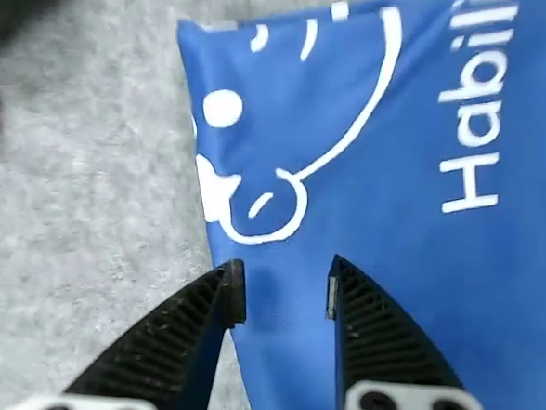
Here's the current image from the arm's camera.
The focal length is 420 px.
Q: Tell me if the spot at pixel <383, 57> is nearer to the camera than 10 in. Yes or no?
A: yes
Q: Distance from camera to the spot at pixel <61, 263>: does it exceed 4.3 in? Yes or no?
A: yes
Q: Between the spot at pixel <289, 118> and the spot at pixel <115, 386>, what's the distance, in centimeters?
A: 9.8
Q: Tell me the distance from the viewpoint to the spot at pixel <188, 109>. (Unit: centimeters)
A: 14.6
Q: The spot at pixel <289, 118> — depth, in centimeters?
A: 14.4
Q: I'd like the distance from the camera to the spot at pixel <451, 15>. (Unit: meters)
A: 0.139
